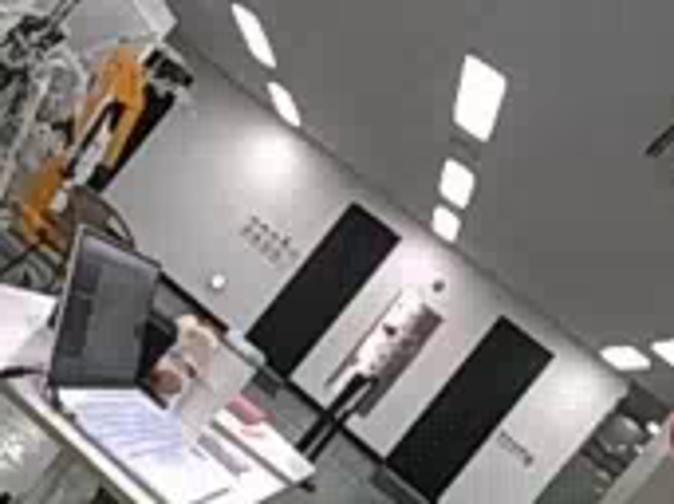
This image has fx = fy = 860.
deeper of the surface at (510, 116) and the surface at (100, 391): surface at (510, 116)
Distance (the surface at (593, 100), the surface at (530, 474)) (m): 5.52
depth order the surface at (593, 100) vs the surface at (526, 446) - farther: surface at (526, 446)
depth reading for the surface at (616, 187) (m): 5.24
